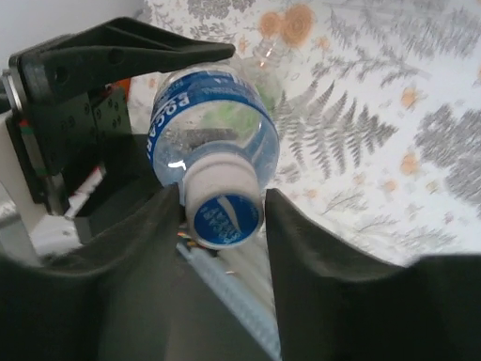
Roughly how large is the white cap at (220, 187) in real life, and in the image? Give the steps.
Real size ≈ 3.6 cm
Opposite edges: (215, 154), (230, 246)
Size in pixels = √((230 − 215)² + (246 − 154)²) = 93 px
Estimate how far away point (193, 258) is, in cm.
58.4
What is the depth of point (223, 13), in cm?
50.6
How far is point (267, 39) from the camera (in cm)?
44.7
